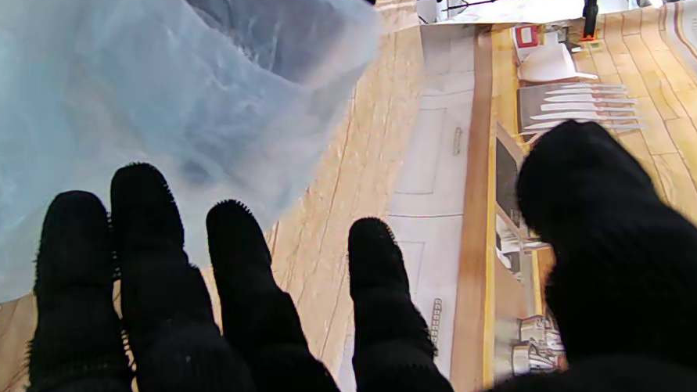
The camera's distance to the spot at (77, 330) comes out to 0.08 meters.
The depth of the spot at (472, 62) is 0.96 meters.
Of the spot at (101, 41) and the spot at (477, 138), the one in front from the camera's view is the spot at (101, 41).
Of the spot at (607, 229) and the spot at (61, 5), the one farther from the camera is the spot at (61, 5).
In camera coordinates, the spot at (471, 70) has a depth of 0.94 meters.
The distance from the spot at (61, 5) to the spot at (607, 229) is 0.19 meters.
